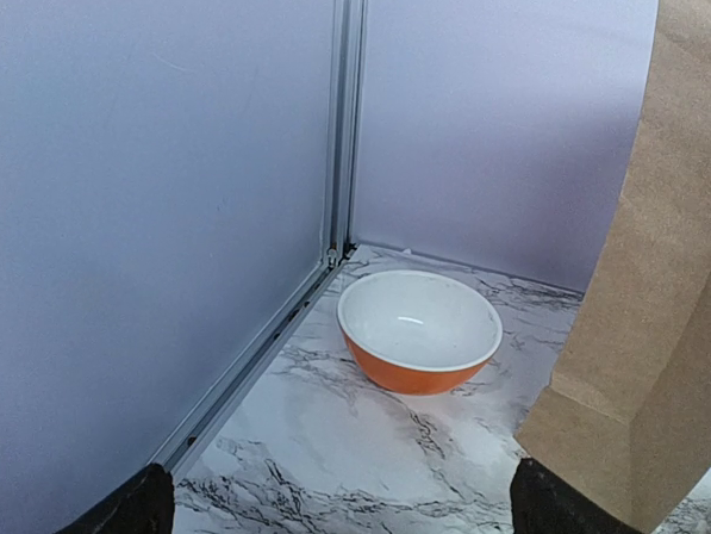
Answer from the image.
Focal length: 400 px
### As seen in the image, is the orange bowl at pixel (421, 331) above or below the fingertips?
The orange bowl at pixel (421, 331) appears above the fingertips in the image.

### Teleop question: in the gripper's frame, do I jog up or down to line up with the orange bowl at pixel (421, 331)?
It's down.

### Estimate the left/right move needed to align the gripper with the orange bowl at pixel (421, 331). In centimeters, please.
Around 6.5 centimeters to the right.

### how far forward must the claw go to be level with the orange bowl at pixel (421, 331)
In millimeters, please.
Looks like 207 millimeters.

